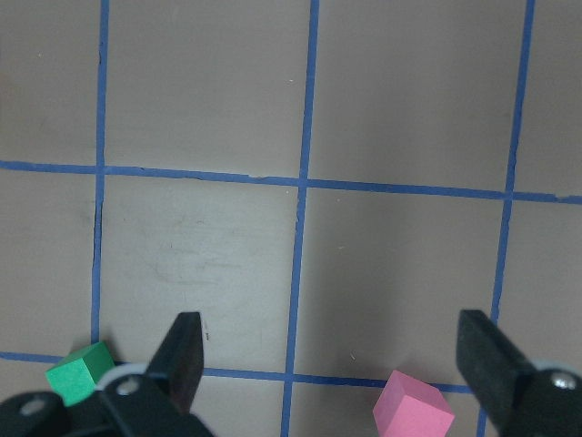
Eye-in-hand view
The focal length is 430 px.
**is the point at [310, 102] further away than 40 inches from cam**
No

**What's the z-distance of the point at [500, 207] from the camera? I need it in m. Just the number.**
0.487

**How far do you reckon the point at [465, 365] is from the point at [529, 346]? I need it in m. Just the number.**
0.441

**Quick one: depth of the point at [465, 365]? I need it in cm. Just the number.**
13.7

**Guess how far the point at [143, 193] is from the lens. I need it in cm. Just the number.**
49.1

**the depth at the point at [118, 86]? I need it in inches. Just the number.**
18.9

